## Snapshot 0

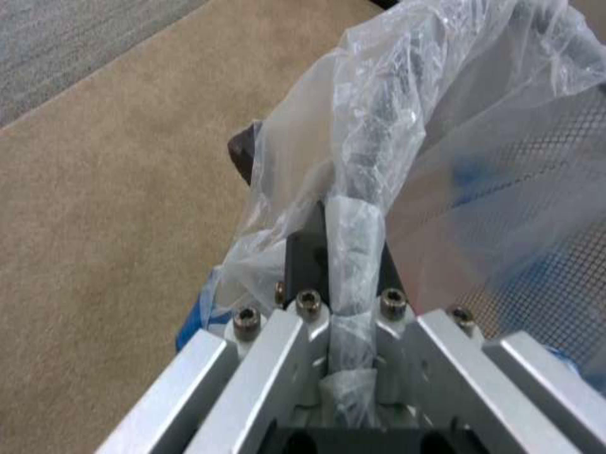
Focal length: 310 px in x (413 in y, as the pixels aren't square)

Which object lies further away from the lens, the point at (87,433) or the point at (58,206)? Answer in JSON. {"estimate": "point at (58,206)"}
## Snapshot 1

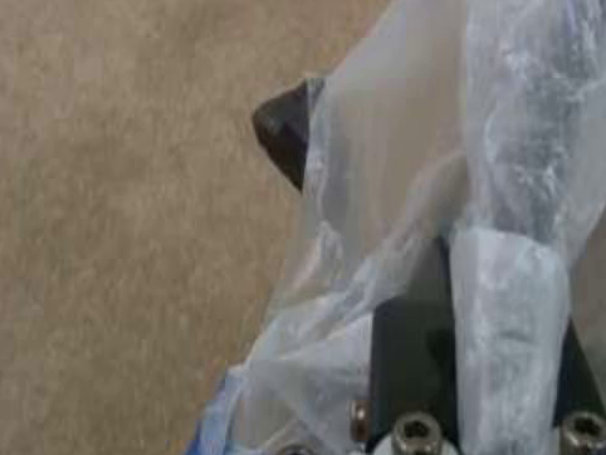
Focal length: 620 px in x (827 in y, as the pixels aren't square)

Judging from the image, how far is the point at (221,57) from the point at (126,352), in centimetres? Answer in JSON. {"estimate_cm": 26.3}
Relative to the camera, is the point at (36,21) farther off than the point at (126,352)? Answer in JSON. {"estimate": true}
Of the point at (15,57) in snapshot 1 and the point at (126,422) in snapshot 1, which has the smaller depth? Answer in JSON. {"estimate": "point at (126,422) in snapshot 1"}
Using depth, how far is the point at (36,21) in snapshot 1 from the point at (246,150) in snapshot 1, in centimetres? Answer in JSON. {"estimate_cm": 21.3}
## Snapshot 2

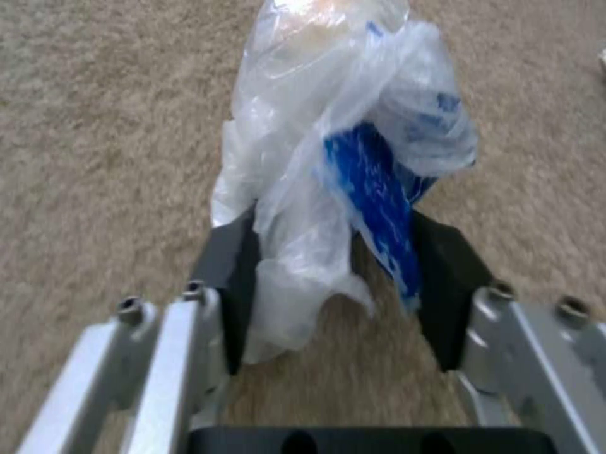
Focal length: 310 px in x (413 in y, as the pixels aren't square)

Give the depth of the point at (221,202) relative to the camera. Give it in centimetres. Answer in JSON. {"estimate_cm": 13.0}
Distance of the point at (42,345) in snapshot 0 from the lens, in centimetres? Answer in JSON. {"estimate_cm": 35.7}
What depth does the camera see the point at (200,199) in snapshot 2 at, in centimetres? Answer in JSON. {"estimate_cm": 16.9}
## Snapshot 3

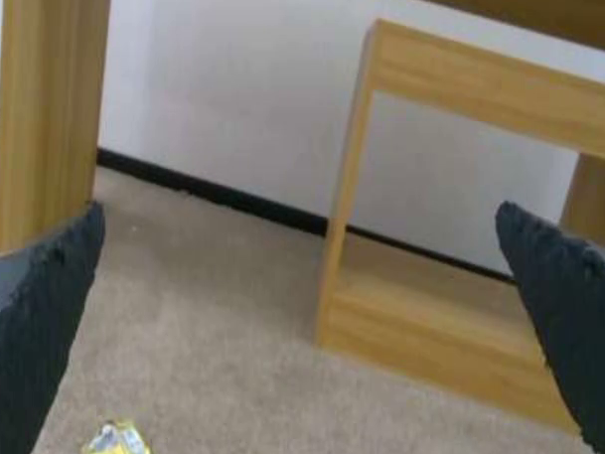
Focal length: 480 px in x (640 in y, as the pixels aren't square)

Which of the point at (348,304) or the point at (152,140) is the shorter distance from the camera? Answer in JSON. {"estimate": "point at (348,304)"}
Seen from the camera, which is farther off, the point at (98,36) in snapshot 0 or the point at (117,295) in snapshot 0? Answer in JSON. {"estimate": "point at (98,36) in snapshot 0"}
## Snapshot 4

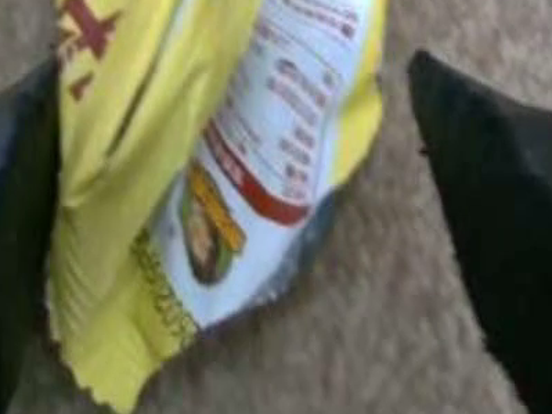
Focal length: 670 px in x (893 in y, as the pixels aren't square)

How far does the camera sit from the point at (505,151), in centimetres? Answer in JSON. {"estimate_cm": 10.2}
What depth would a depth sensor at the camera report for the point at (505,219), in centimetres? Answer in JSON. {"estimate_cm": 10.3}
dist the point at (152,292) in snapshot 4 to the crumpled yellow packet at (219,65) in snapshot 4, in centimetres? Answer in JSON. {"estimate_cm": 3.1}
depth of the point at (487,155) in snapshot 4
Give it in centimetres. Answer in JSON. {"estimate_cm": 10.7}
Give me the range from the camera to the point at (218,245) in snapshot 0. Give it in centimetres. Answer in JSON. {"estimate_cm": 49.0}
